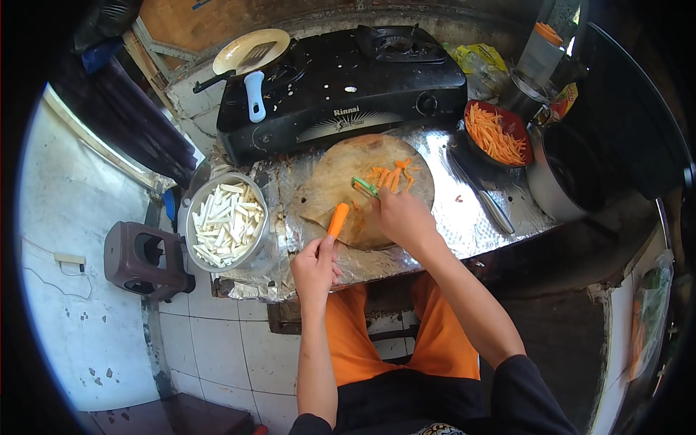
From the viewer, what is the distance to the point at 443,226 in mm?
407

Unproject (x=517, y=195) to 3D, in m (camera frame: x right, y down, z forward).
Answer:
(0.361, -0.053, 0.417)

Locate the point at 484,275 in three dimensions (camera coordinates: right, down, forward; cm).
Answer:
(45.4, 20.9, 70.4)

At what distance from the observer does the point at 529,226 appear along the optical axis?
39.3 cm

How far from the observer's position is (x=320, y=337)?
0.32 metres

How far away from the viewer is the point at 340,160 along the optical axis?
44.3cm

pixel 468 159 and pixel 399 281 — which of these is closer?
pixel 468 159

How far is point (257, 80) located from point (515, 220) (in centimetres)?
60.7

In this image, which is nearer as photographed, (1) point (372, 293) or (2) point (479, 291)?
(2) point (479, 291)

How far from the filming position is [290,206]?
17.31 inches

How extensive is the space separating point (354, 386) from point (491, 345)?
28.5cm

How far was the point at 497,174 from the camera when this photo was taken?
43.7 centimetres

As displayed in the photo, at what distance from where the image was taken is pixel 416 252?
29.3 centimetres

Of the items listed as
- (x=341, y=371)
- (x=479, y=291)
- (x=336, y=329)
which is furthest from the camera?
(x=336, y=329)

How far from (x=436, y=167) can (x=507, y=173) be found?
0.19 metres

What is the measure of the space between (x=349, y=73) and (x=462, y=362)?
64.4 cm

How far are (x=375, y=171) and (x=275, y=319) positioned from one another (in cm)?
86.2

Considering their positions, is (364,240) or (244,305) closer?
(364,240)

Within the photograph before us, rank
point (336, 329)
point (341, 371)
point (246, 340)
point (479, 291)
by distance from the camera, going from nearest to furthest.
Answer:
point (479, 291) → point (341, 371) → point (336, 329) → point (246, 340)

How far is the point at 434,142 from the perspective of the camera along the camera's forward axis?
46.2cm

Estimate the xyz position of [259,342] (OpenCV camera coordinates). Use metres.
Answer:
(-0.510, 0.628, 0.911)

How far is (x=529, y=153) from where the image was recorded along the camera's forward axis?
15.24 inches

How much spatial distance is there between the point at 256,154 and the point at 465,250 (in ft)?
1.55
